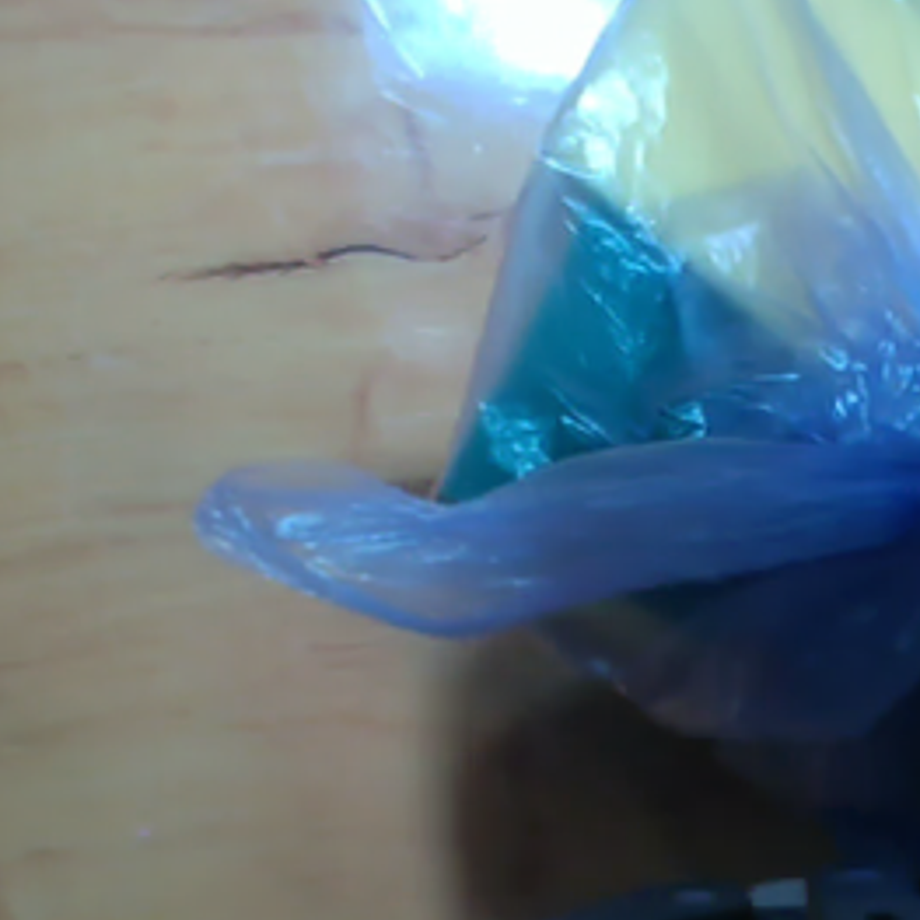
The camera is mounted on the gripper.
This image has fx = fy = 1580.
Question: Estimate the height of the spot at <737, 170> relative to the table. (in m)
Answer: 0.080 meters

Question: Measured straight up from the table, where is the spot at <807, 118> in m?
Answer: 0.085 meters

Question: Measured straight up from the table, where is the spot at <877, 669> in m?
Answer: 0.108 meters

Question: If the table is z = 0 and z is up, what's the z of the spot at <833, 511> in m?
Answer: 0.127 meters

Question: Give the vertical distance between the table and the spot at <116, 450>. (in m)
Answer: 0.000 meters

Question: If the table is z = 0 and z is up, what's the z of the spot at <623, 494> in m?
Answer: 0.149 meters

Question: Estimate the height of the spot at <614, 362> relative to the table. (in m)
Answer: 0.081 meters

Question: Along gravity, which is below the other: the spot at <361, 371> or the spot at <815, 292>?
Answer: the spot at <361, 371>

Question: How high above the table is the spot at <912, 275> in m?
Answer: 0.104 meters

